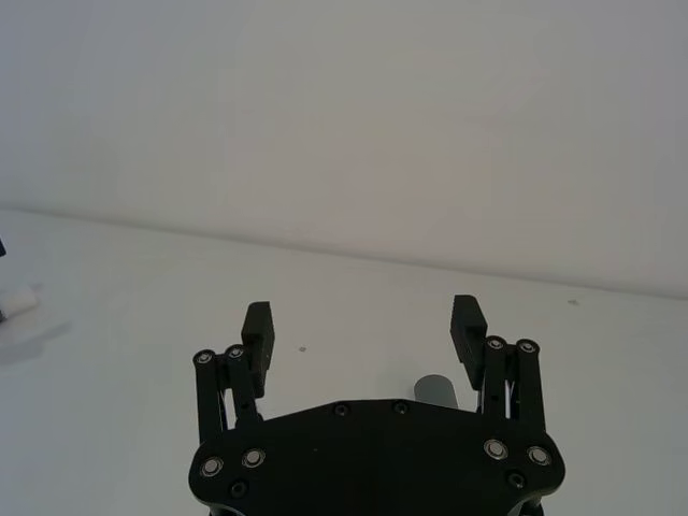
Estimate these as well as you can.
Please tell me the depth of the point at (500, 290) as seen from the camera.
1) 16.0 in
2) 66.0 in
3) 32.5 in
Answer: 1)
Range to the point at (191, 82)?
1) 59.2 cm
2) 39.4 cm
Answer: 2)
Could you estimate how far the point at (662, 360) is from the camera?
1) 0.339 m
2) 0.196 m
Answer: 1)
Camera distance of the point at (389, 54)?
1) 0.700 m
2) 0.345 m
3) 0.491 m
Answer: 2)
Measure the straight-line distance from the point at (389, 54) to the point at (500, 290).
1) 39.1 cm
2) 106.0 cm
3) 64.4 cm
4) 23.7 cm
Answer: 4)
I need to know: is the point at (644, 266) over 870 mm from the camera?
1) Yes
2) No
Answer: 2)
